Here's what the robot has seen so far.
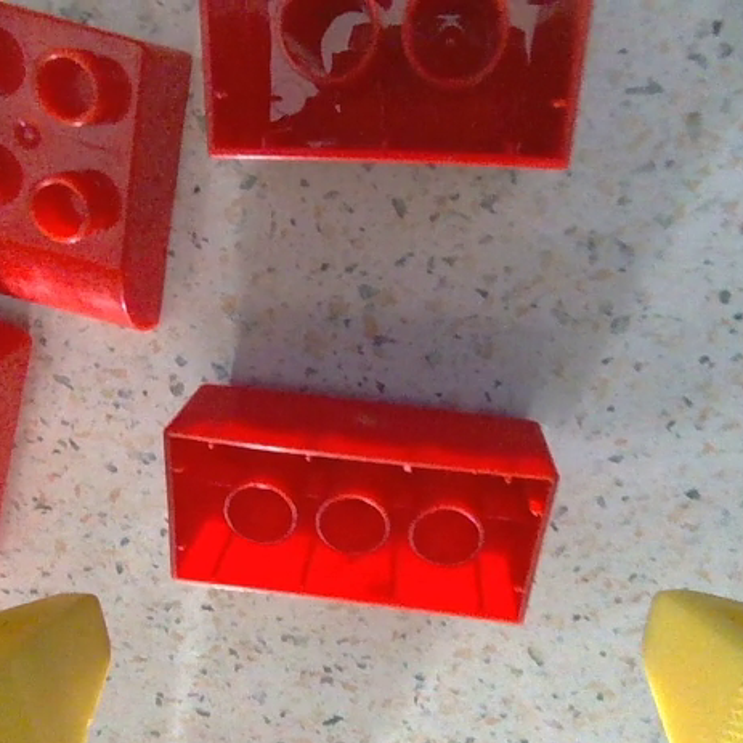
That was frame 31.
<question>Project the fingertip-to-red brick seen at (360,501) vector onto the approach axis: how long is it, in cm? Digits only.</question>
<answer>2.3</answer>
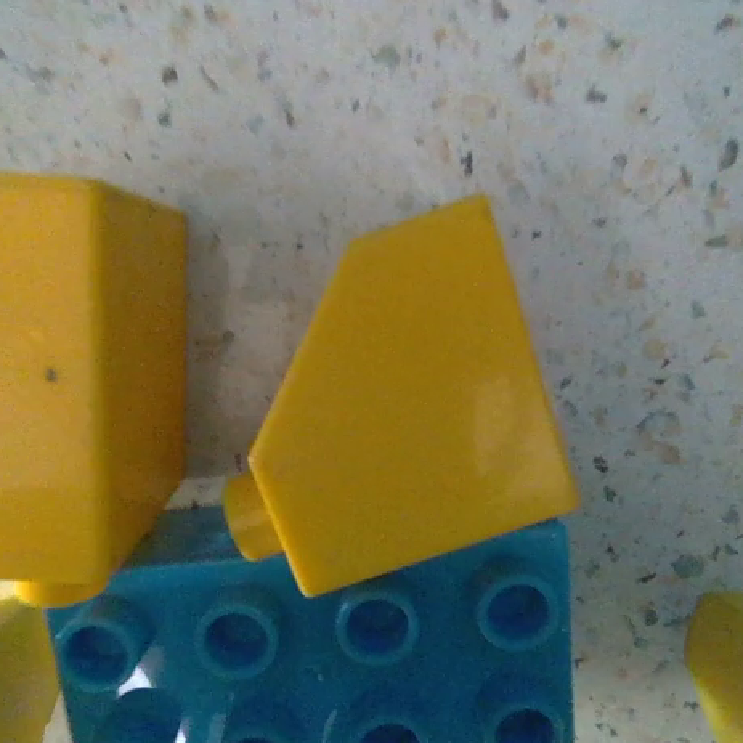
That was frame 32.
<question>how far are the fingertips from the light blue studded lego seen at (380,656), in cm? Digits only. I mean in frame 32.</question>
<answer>2.2</answer>
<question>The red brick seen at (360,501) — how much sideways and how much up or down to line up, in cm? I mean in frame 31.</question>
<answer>left by 0.2 and up by 0.5</answer>
